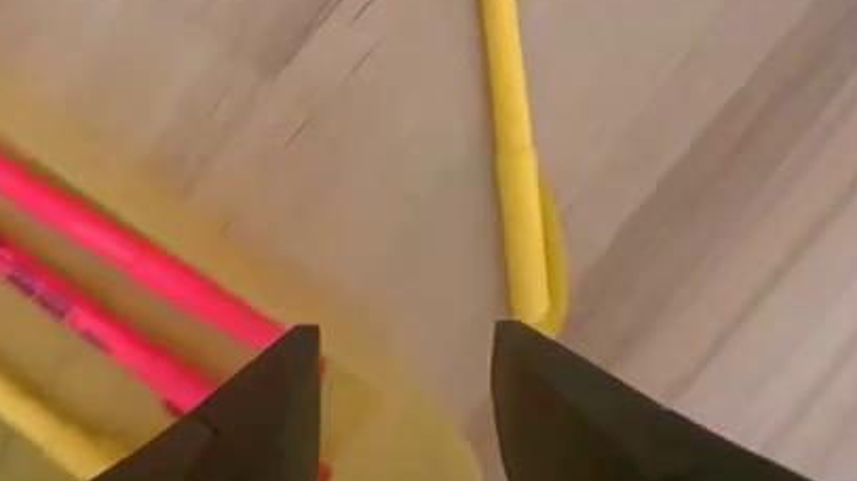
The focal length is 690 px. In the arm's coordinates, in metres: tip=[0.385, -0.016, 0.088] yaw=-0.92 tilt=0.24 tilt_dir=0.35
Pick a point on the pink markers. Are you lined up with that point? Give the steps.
Pink markers: at (79, 231)
Going straight down, the gripper lands at: (358, 253)
Error right in the picture ≈ -0.079 m
Error up in the picture ≈ 0.009 m
Picture right, in the arm's axes = (cos(yaw), sin(yaw)) = (cos(-0.92), sin(-0.92)) = (0.606, -0.796)
Picture up, in the arm's axes = (-sin(yaw), cos(yaw)) = (0.796, 0.606)
Move = error right × picture right + error up × picture up = -0.079 × (0.606, -0.796) + 0.009 × (0.796, 0.606) = (-0.041, 0.068) m
Target = tip + move = (0.385, -0.016) + (-0.041, 0.068) = (0.344, 0.052) m
Length of the move = √((-0.041)² + 0.068²) = 0.079 m
Lined up (within 0.02 m)? 0.079 ≥ 0.02, so no
